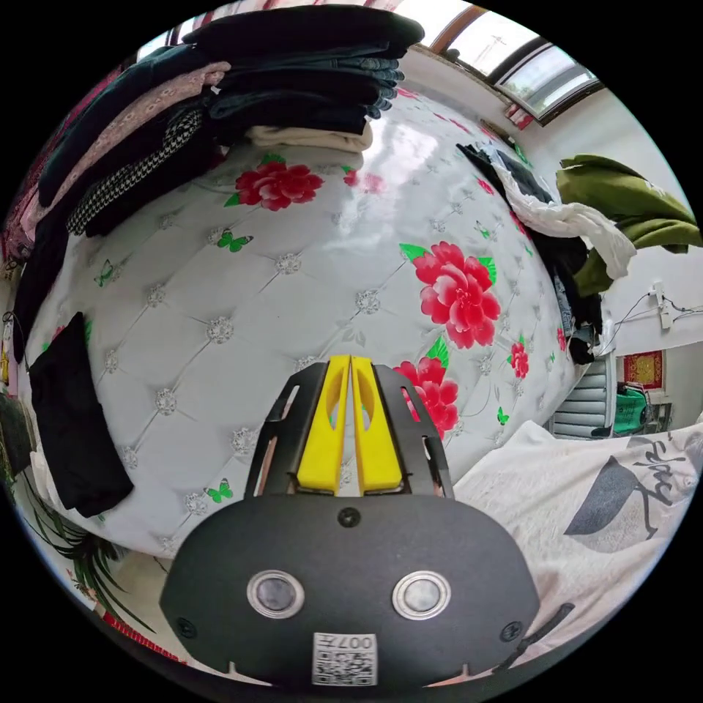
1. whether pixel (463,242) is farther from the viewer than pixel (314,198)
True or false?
True
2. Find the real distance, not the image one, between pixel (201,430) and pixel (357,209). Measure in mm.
466 millimetres
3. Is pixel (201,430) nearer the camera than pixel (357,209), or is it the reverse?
Pixel (201,430)
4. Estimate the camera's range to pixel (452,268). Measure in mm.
375 millimetres
